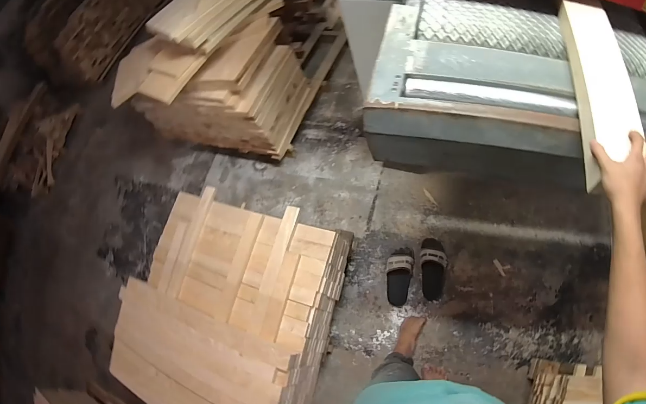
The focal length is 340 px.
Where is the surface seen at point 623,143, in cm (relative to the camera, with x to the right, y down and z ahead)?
(46.5, -9.1, 36.1)

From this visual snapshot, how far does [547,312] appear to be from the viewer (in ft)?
3.70

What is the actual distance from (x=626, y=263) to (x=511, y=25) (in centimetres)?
58.5

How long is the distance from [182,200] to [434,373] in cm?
133.6

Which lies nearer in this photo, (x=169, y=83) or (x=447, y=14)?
(x=447, y=14)

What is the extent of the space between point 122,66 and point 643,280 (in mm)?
2150

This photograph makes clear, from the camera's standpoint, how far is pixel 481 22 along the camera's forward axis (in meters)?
0.62

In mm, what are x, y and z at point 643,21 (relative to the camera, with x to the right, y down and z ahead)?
(844, -508, 486)

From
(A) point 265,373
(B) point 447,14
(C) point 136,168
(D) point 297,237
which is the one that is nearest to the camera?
(B) point 447,14

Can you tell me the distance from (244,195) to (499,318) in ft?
4.60

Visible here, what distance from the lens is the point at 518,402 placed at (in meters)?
1.01

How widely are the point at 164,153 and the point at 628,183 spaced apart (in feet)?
7.68

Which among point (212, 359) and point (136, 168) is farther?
point (136, 168)

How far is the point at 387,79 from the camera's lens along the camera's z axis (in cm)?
62.6

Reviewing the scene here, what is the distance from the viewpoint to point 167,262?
1.39 m

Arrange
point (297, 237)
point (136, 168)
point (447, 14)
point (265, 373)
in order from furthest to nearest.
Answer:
point (136, 168) → point (297, 237) → point (265, 373) → point (447, 14)

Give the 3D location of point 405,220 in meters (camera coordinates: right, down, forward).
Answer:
(0.379, 0.085, 1.505)

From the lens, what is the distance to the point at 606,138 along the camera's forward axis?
0.38 metres

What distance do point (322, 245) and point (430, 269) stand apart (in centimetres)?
49.6

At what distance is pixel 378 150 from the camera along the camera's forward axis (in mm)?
692

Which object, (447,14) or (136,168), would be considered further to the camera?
(136,168)

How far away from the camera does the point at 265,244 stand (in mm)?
1279

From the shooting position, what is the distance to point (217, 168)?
1.95 meters
